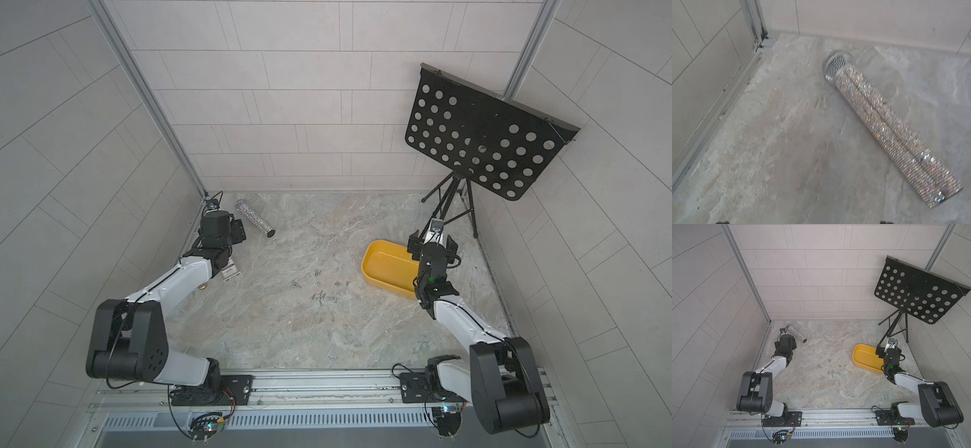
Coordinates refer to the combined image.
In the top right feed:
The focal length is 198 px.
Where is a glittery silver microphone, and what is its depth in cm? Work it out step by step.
Pixel: (891, 127)
Endpoints: (825, 57), (947, 198)
Size in the image = √((947 - 825)² + (198 - 57)²) = 186 px
True size ≈ 20.6 cm
Depth = focal length · true size / size in the image = 198 · 20.6 / 186 = 21.9 cm
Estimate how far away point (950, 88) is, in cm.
27.7
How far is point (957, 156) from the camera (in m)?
0.230
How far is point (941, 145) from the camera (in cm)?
23.9
